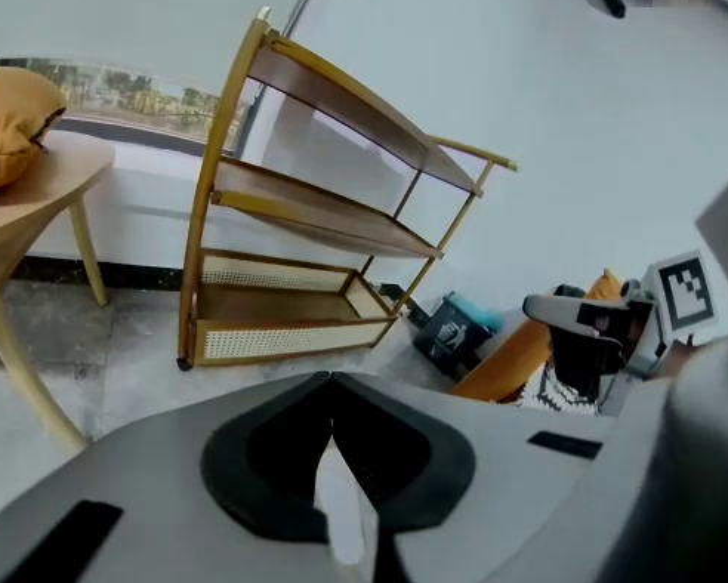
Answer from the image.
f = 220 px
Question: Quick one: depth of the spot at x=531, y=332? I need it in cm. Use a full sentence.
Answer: Along the camera's viewing axis, the spot at x=531, y=332 is 44.5 cm out.

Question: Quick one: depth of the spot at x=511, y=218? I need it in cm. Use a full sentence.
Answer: Along the camera's viewing axis, the spot at x=511, y=218 is 89.9 cm out.

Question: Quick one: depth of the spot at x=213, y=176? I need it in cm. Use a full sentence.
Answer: Along the camera's viewing axis, the spot at x=213, y=176 is 23.0 cm out.

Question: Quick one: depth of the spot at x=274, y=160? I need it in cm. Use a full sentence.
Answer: Along the camera's viewing axis, the spot at x=274, y=160 is 47.0 cm out.

